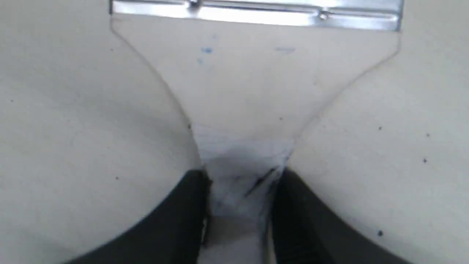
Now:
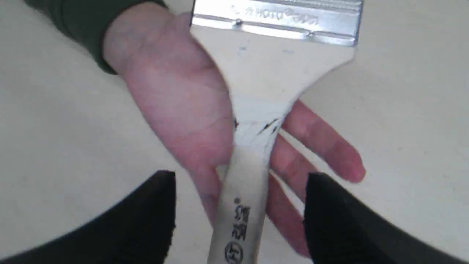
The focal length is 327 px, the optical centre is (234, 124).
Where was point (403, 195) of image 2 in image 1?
out of view
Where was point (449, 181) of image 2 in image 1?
out of view
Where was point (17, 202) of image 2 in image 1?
out of view
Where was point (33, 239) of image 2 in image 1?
out of view
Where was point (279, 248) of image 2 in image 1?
out of view
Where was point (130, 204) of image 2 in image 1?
on the gripper
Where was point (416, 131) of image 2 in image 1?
out of view
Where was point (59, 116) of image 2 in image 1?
out of view
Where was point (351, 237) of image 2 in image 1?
on the gripper
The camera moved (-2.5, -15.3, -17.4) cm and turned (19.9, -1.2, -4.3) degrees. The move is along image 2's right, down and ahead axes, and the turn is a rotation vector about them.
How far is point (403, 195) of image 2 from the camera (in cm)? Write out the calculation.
Same point in image 1: out of view, so can't triangulate
Depth ≈ 30.8 cm
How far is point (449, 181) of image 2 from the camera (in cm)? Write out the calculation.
Same point in image 1: out of view, so can't triangulate
Depth ≈ 31.0 cm
